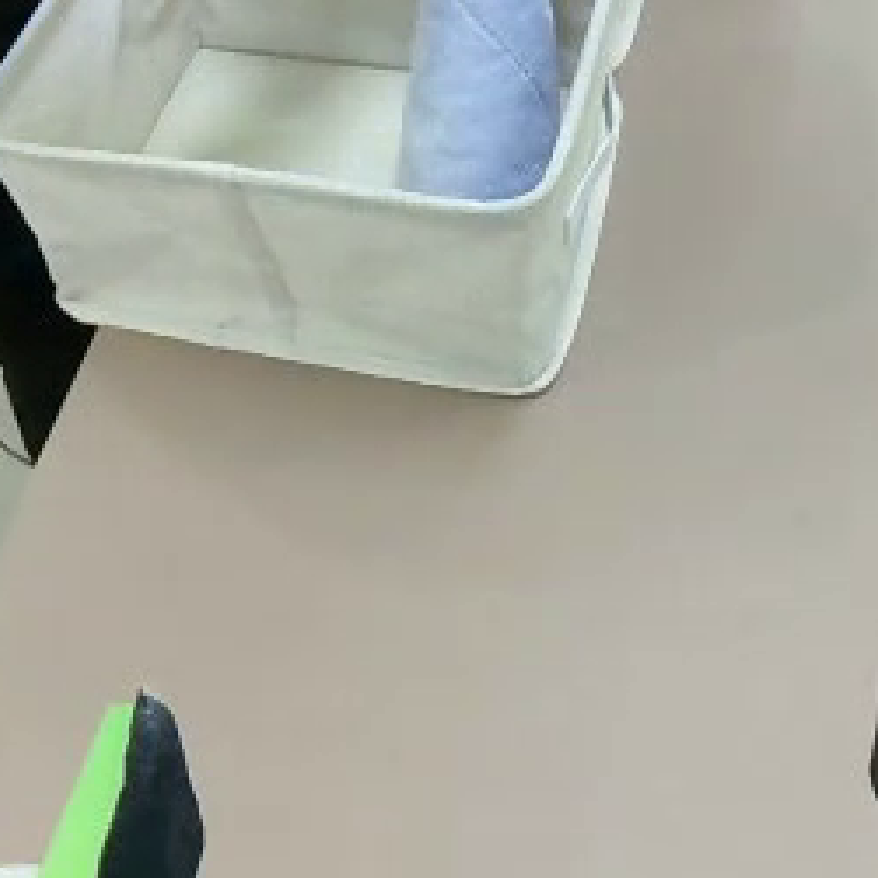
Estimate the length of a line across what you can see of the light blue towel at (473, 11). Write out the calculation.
True size ≈ 6.6 cm
Endpoints: (420, 6), (556, 21)
Size in the image = √((556 − 420)² + (21 − 6)²) = 137 px
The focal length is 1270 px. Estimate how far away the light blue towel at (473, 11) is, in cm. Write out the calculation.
Depth = focal length × true size / size in the image = 1270 × 6.6 / 137 = 61.2 cm
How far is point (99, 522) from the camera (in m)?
0.61
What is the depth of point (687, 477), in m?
0.59
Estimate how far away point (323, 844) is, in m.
0.51
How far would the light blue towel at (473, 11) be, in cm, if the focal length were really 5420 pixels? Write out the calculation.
Depth = focal length × true size / size in the image = 5420 × 6.6 / 137 = 261.1 cm
